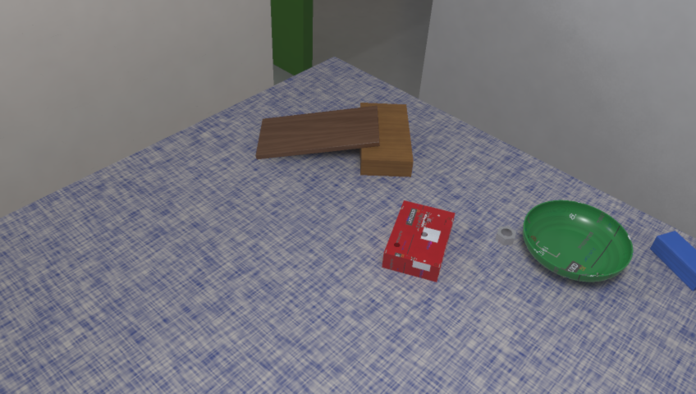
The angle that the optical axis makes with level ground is 42°.
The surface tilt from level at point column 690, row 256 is 0°.
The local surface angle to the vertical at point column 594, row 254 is 90°.
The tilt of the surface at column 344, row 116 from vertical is 79°.
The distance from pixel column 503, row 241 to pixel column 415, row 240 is 103 mm.
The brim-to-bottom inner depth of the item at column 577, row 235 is 23 mm.
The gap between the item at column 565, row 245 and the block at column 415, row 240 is 73 mm.
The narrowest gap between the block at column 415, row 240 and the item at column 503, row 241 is 49 mm.
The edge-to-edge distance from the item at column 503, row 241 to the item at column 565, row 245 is 9 mm.
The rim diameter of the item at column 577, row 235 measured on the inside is 110 mm.
